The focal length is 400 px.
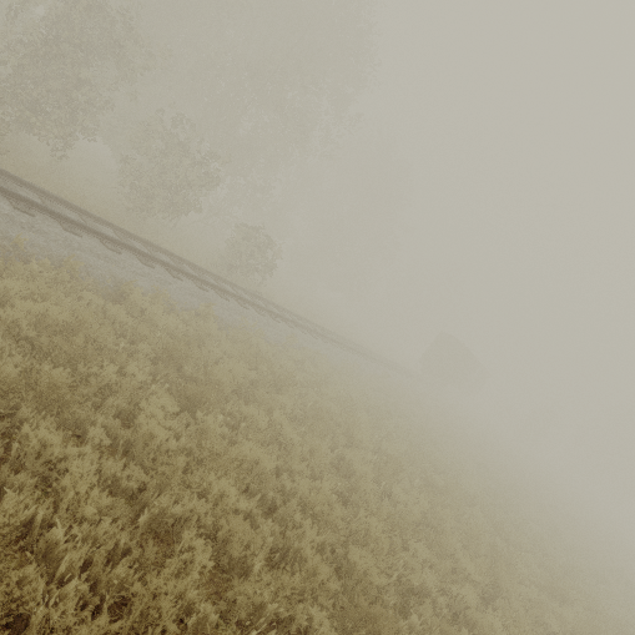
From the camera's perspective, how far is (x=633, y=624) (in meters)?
11.0

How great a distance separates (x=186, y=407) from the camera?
7.38m

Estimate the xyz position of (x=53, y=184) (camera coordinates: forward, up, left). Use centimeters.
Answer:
(1495, 461, 920)

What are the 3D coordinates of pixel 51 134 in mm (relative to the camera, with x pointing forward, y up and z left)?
(13933, 5882, 8550)

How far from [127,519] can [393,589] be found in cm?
394

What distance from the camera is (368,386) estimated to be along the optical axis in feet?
58.3

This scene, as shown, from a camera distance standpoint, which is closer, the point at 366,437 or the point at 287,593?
the point at 287,593

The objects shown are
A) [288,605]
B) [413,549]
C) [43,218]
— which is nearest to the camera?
[288,605]

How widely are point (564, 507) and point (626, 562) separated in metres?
4.03

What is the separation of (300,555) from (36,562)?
2.76 metres

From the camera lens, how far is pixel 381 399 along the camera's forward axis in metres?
17.1

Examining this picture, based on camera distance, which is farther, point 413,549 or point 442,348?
point 442,348

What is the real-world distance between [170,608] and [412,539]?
200 inches

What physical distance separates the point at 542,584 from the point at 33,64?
21724mm

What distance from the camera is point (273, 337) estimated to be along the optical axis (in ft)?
47.4

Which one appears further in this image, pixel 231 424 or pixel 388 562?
pixel 231 424

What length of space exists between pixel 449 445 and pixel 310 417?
9434 millimetres

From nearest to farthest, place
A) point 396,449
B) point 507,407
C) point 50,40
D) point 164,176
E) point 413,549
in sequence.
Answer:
1. point 413,549
2. point 396,449
3. point 50,40
4. point 164,176
5. point 507,407

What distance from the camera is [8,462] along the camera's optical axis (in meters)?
4.21

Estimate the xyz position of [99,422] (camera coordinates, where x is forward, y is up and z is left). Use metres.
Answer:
(5.20, -1.35, 2.75)

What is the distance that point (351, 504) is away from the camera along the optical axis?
759 centimetres
